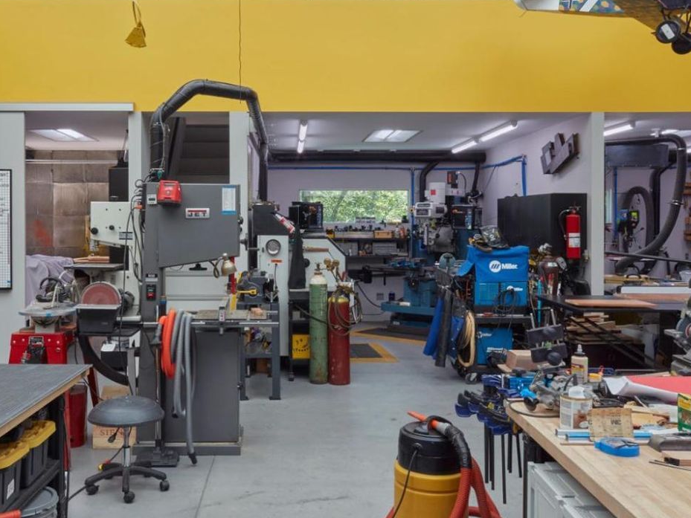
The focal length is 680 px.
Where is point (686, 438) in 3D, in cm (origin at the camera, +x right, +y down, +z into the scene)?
(106, 55, 234)

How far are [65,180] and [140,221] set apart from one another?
18.2 feet

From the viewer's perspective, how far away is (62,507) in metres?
3.20

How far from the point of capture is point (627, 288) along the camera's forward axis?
6882 millimetres

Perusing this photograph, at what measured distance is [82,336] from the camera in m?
4.51

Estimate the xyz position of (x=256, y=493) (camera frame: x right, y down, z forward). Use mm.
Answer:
(-500, 1254, 3843)

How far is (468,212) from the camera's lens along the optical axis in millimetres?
10355

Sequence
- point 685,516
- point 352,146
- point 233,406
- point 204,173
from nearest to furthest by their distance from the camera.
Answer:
point 685,516
point 233,406
point 204,173
point 352,146

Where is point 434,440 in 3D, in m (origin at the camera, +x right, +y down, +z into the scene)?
(0.35, 0.74, 3.00)

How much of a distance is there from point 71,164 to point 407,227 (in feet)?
17.4

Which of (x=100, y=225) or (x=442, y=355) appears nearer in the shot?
(x=100, y=225)

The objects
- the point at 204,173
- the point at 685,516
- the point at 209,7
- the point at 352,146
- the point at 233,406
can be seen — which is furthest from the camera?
the point at 352,146

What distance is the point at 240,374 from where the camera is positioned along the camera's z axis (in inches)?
175

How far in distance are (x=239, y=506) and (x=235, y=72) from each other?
3726 millimetres

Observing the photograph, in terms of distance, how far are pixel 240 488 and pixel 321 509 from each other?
52 cm

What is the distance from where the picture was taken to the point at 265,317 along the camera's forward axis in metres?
4.46

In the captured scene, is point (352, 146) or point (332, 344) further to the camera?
point (352, 146)

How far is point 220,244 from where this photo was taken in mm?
4191

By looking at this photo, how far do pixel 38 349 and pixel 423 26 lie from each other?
417 cm

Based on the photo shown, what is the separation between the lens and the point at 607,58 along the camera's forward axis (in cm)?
623

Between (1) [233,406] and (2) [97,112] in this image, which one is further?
(2) [97,112]

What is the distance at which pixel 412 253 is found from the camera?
35.1 ft

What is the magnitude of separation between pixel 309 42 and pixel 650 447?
4607mm
